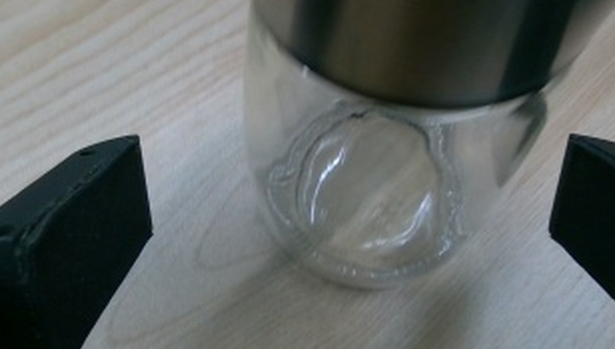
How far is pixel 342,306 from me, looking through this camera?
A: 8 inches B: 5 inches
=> B
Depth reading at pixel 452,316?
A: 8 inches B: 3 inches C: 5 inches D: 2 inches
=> C
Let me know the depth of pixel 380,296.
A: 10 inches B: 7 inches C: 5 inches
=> C
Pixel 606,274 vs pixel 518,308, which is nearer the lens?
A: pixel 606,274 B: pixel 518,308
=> A
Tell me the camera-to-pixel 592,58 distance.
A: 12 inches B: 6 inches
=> B
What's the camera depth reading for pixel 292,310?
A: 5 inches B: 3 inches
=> A
